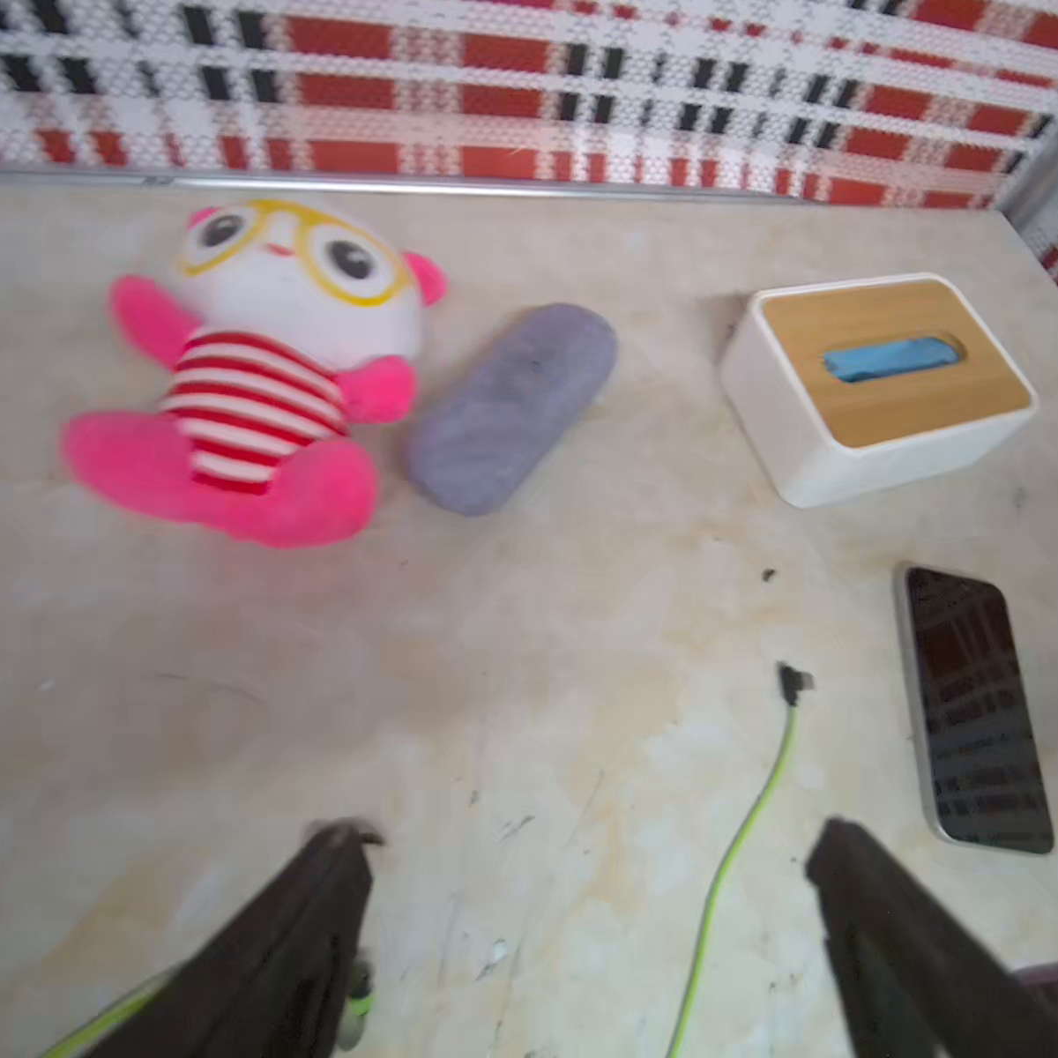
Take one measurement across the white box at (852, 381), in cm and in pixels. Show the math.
Actual span ≈ 19.0 cm
Endpoints: (738, 413), (999, 342)
Span in pixels = sqrt((999 - 738)^2 + (413 - 342)^2) = 270 px
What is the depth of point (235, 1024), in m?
0.064
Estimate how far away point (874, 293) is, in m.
0.408
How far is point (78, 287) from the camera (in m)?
0.357
